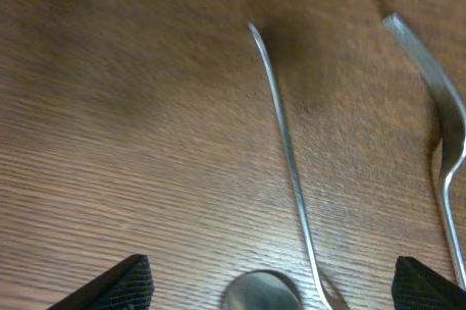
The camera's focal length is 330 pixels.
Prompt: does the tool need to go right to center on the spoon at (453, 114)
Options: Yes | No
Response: Yes

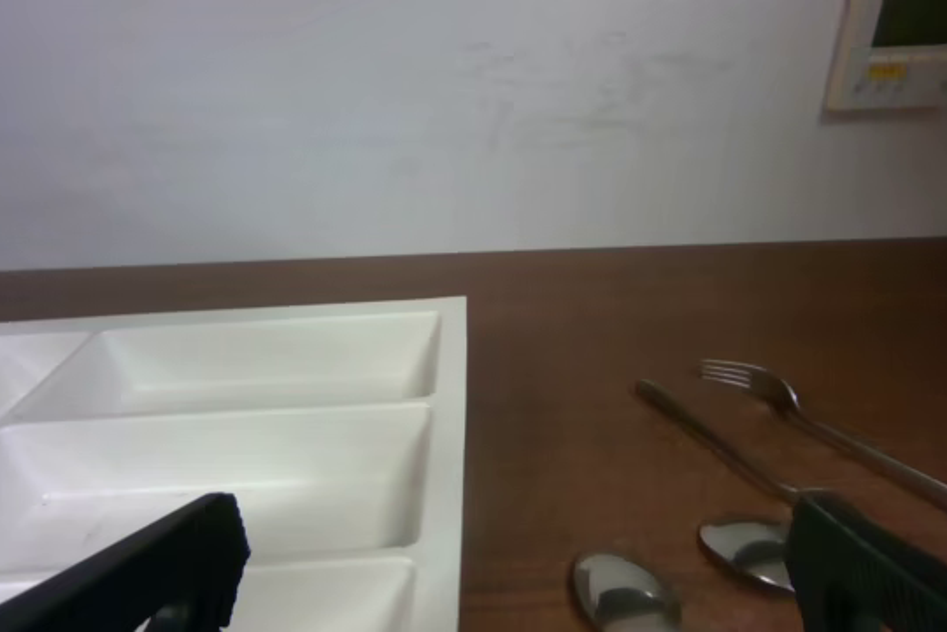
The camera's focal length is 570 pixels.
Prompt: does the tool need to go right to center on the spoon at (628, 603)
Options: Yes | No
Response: Yes

